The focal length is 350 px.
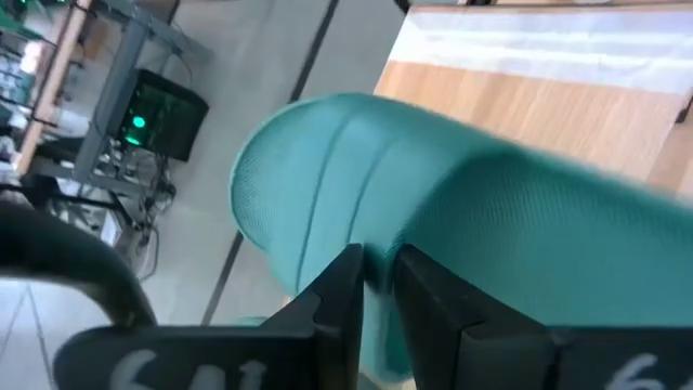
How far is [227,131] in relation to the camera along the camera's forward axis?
2332 millimetres

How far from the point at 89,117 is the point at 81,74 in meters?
0.464

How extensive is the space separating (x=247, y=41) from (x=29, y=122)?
4.648 feet

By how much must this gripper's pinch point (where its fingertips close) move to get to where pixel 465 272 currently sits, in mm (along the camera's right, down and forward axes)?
(33, 8, 19)

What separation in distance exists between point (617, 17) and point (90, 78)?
3148mm

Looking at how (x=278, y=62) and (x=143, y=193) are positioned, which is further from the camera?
(x=143, y=193)

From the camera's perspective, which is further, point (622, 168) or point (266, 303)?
point (266, 303)

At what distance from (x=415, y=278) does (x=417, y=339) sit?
14mm

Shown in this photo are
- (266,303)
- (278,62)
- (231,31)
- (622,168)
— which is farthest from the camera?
(231,31)

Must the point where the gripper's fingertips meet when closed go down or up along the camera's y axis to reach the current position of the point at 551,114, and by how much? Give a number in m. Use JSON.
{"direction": "up", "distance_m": 0.070}

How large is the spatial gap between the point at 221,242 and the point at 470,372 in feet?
7.227

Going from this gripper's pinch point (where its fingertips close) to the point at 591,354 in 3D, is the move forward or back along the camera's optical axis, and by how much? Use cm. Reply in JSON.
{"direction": "back", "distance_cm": 7.4}

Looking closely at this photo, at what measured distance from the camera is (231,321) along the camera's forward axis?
1882 mm

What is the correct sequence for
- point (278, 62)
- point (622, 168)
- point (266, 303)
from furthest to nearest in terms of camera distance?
point (278, 62), point (266, 303), point (622, 168)

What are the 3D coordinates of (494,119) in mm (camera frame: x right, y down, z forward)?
(96, -52, 231)

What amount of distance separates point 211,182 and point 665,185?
7.864 feet

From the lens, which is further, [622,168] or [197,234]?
[197,234]

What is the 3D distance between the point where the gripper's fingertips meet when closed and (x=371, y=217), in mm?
14

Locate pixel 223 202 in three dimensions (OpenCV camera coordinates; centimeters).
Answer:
(-78.0, 2.2, 217.9)

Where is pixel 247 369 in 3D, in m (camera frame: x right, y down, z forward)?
(-0.010, 0.017, 0.035)

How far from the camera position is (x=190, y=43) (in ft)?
8.689

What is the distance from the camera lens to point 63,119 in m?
2.505

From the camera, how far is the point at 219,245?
210.8cm

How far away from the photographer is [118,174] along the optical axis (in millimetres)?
2600

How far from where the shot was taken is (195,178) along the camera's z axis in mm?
2463

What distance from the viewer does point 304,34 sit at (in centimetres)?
205.5

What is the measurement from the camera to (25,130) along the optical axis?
82.70 inches
